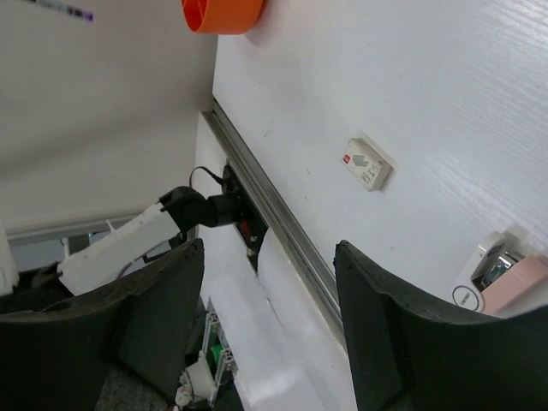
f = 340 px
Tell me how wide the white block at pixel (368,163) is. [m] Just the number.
0.03
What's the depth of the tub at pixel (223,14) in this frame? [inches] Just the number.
18
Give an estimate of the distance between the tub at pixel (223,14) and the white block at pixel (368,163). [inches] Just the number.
12
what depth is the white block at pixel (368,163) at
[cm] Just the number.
34
